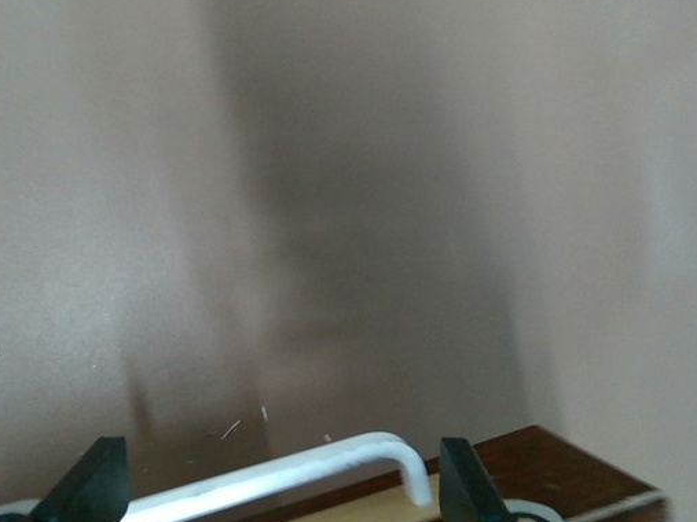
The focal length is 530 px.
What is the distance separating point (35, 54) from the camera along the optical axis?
0.990 ft

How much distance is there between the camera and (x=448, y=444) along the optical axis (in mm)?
147

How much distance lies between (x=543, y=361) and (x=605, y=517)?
0.16 metres

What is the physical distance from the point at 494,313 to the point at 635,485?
0.15 meters

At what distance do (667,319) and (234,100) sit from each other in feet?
1.22

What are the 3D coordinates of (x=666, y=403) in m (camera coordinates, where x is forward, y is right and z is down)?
(0.440, 0.253, 0.114)

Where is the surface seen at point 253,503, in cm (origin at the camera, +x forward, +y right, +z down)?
(31.2, -5.6, 14.2)

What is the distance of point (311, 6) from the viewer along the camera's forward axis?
0.35m

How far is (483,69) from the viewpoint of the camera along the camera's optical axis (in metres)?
0.38

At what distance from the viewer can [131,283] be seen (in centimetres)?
32.5

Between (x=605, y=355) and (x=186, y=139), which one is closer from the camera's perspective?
(x=186, y=139)

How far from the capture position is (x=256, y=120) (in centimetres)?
34.0

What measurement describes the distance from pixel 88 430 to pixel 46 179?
15.7cm

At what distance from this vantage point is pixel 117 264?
0.32 m

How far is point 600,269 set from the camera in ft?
1.37

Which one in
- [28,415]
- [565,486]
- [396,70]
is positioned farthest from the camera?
[396,70]

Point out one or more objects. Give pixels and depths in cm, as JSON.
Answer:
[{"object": "handle", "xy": [274, 477], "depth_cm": 21.9}]

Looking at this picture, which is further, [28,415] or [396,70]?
[396,70]
